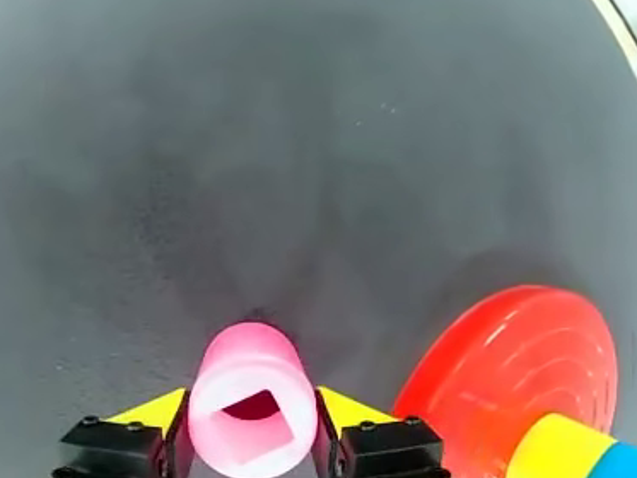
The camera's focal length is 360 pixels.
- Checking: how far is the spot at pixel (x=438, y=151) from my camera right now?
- 15.6 centimetres.
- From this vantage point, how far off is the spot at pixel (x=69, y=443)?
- 5.4 centimetres.
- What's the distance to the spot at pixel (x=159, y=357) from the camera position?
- 12.2 centimetres.
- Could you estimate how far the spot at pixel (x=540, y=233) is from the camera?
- 16.4 centimetres.
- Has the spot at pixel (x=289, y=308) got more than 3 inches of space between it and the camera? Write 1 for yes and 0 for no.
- 1
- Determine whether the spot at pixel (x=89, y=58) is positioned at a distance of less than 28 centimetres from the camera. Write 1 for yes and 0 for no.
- 1
